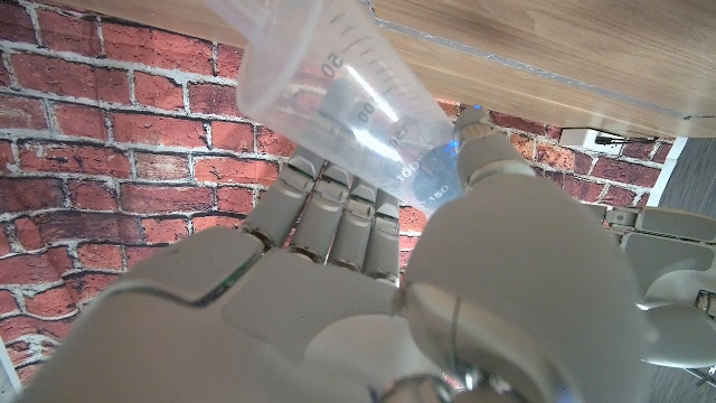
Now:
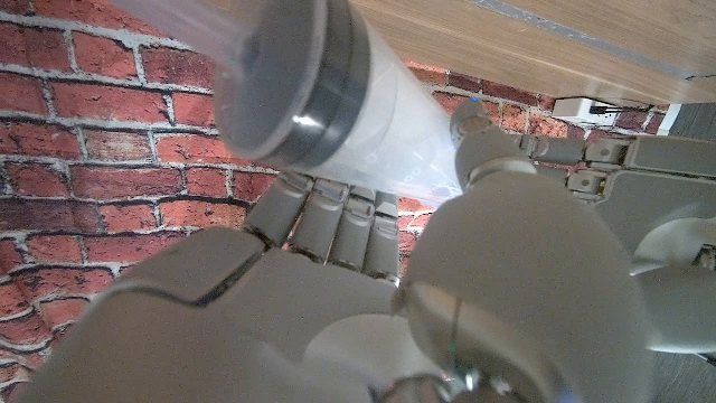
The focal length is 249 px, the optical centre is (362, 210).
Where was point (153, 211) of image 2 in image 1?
[187, 224]
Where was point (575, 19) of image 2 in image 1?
[573, 72]
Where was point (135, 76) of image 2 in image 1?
[182, 108]
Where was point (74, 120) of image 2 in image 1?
[128, 144]
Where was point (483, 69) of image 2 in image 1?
[492, 103]
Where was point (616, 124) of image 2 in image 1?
[623, 153]
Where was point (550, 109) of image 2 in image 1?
[557, 138]
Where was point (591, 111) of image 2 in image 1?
[597, 141]
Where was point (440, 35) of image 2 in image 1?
[452, 77]
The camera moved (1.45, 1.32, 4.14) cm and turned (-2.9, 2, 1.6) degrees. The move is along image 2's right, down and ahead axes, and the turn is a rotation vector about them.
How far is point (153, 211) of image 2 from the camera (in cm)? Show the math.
In image 1: (187, 224)
Lens distortion: small
Corrected for the turn = (187, 224) rotated by (2.9, -2, -1.6) degrees = (174, 217)
Disparity in x = 174 - 153 = 21 px
Pixels from centre = 174 - 362 = -188 px
Depth = (focal length * move right - pixels from centre * move ahead) / disparity = (249 * 1.45 - (-188) * 4.14) / 21 = (361.05 - (-778.32)) / 21 = 1139.37 / 21 = 54.3 cm
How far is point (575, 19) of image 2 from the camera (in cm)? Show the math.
In image 1: (573, 72)
Lens distortion: small, but non-square pixels can throw off triangulation
Estimated depth: about 30.5 cm
